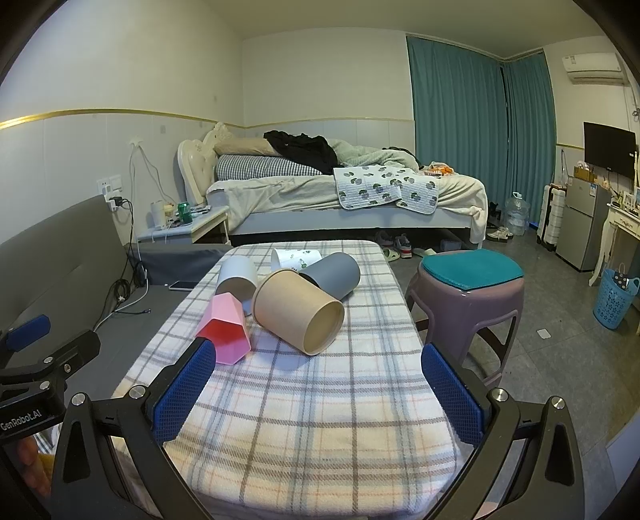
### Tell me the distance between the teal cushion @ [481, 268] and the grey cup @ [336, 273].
443 millimetres

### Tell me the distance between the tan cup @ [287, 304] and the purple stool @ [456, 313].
405 millimetres

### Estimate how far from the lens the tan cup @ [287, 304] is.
279 millimetres

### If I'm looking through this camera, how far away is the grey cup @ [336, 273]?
363 millimetres

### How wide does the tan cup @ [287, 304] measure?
75 millimetres

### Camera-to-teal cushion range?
552 millimetres

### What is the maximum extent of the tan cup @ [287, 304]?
116 millimetres

